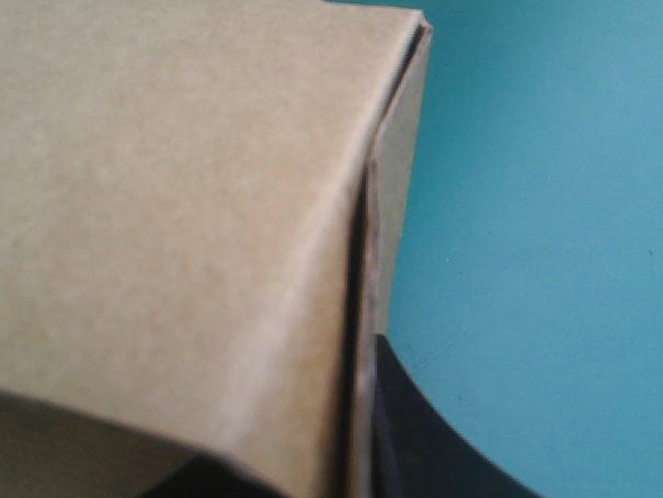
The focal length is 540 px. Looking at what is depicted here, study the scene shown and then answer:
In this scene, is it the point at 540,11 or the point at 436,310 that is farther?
the point at 540,11

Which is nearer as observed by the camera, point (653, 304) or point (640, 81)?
point (653, 304)

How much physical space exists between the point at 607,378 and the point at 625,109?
0.163 meters

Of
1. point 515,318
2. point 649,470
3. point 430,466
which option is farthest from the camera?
point 515,318

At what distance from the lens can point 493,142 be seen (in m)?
0.312

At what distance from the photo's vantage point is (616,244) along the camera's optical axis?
273mm

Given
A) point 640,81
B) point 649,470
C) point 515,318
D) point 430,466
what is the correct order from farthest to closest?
point 640,81 > point 515,318 > point 649,470 > point 430,466

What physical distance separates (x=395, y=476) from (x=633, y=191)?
27.1cm

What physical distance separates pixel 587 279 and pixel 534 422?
0.077 meters

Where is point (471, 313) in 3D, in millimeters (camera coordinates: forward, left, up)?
(262, -68, -31)

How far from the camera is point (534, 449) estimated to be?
23.1 centimetres

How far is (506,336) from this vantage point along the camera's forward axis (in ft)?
0.838

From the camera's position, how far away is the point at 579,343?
0.821ft

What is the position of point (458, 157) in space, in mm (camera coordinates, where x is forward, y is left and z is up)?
(309, -73, 53)

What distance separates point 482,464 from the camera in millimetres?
73

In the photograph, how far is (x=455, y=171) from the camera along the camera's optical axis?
30.4 centimetres

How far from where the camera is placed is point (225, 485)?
0.066 meters

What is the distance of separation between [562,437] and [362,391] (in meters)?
0.173

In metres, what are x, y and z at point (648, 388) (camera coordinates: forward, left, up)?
(0.238, -0.137, -0.060)

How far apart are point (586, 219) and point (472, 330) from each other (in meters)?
0.087

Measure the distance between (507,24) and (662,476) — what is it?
0.277 meters

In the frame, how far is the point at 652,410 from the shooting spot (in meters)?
0.234

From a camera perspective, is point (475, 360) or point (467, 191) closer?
point (475, 360)
